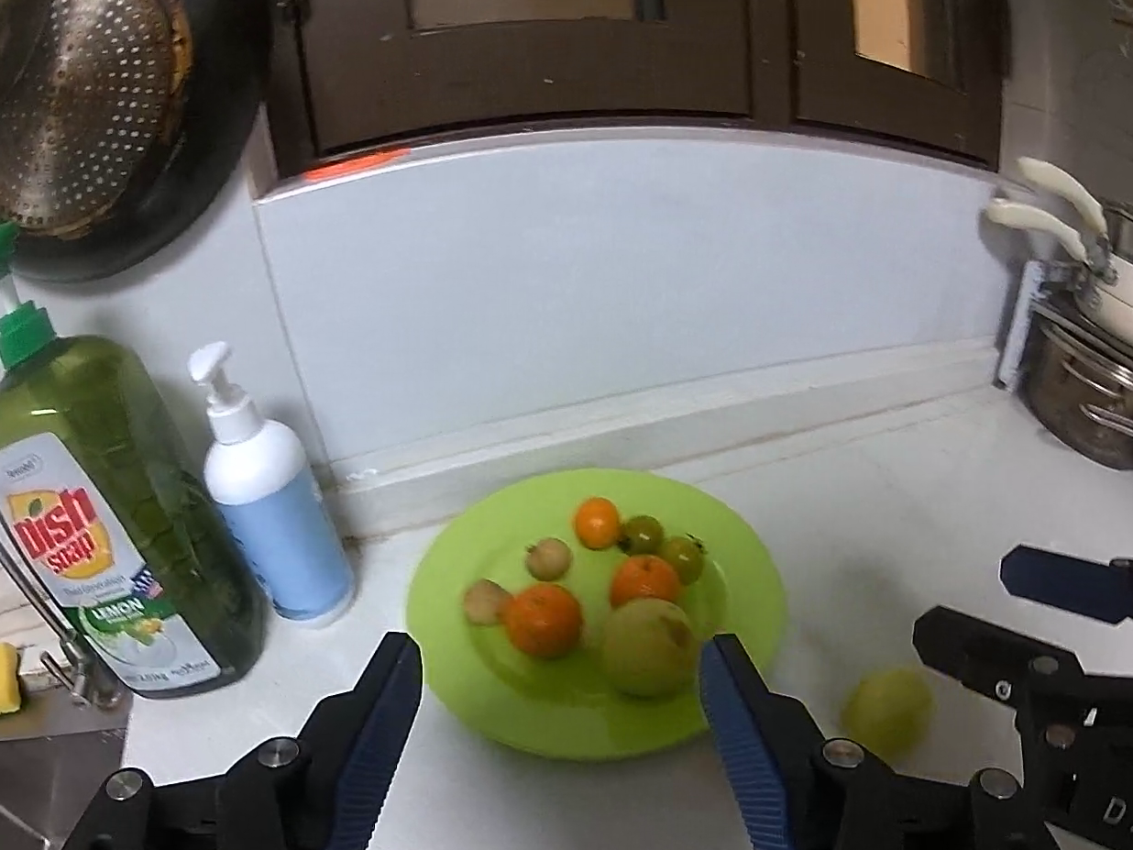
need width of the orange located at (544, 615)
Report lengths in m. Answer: 0.041 metres
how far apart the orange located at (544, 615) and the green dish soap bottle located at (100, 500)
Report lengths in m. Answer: 0.235 metres
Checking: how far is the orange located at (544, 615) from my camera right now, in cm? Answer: 29.1 centimetres
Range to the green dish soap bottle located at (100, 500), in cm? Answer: 20.1 centimetres
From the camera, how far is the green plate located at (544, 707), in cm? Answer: 27.4 centimetres
